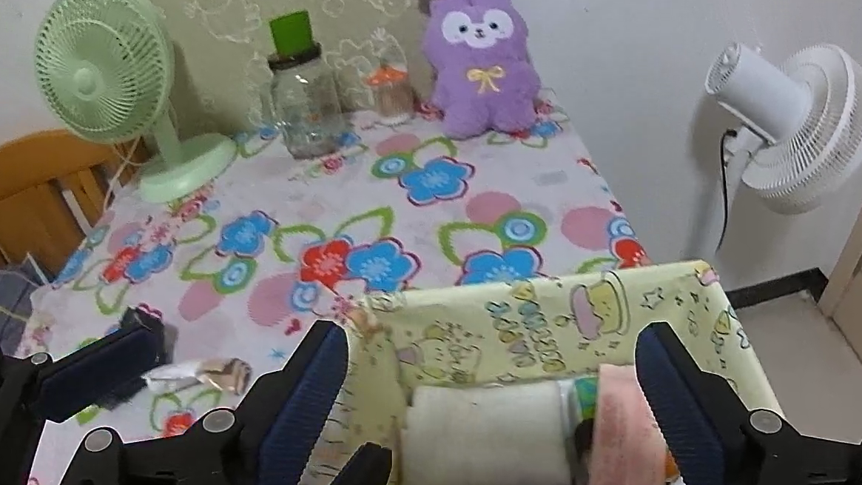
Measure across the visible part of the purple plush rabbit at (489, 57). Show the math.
Physical size ~ 12.0 cm
Edges: (434, 66), (527, 52)
Apparent size = sqrt((527 - 434)**2 + (66 - 52)**2) = 94 px
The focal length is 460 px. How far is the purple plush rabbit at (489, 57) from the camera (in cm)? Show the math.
Depth = focal length * physical size / apparent size = 460 * 12.0 / 94 = 58.7 cm
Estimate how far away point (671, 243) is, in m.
0.938
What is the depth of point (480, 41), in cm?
54.1
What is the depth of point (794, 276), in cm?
111.6
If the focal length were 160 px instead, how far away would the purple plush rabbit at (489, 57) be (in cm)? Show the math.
Depth = focal length * physical size / apparent size = 160 * 12.0 / 94 = 20.4 cm
